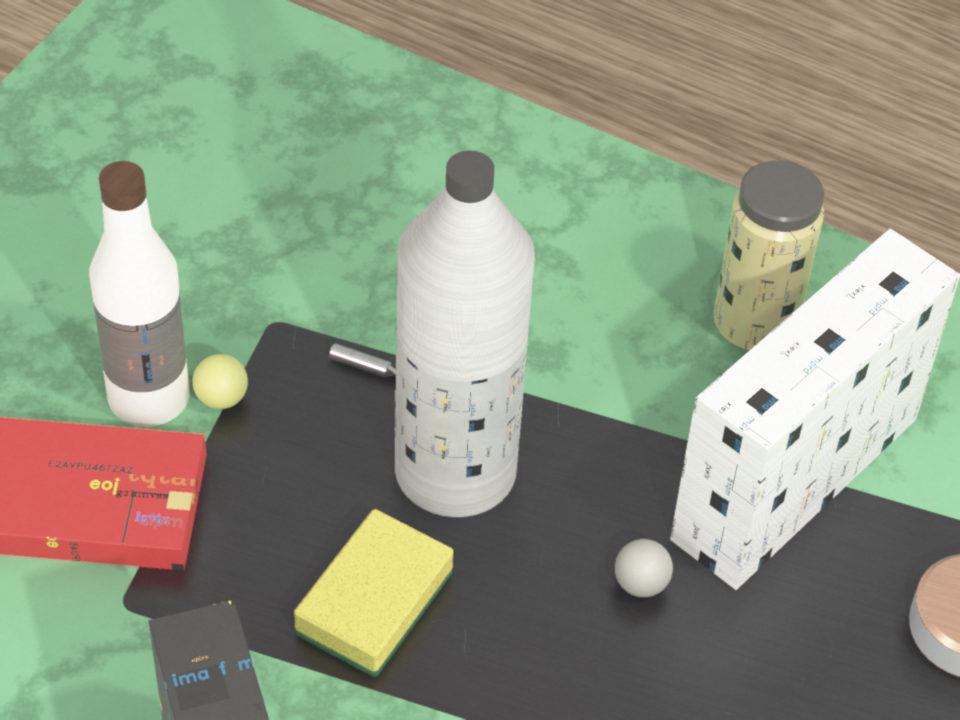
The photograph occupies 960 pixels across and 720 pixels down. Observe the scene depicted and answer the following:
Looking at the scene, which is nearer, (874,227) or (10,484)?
(10,484)

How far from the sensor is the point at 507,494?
5.328ft

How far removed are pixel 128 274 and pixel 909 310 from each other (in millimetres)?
527

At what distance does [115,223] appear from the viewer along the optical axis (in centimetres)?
150.4

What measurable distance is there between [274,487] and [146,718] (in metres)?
0.203

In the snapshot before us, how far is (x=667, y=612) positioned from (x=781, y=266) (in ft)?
0.873

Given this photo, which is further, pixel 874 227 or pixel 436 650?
pixel 874 227

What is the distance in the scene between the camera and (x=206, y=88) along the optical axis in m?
1.872

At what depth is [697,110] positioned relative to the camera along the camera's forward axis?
3147 millimetres

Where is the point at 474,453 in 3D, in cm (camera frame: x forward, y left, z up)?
(155.4, 0.4, -6.4)

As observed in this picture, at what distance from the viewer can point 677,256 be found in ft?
5.822

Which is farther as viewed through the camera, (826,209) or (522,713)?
(826,209)

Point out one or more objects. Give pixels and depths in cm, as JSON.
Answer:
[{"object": "box", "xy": [810, 407], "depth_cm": 147.4}]

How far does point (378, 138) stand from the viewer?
1.843m

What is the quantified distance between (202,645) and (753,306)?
1.720ft

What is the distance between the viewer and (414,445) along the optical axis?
1.564m

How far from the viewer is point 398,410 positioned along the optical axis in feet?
5.128

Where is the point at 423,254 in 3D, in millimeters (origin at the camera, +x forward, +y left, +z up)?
(1429, 36, 66)
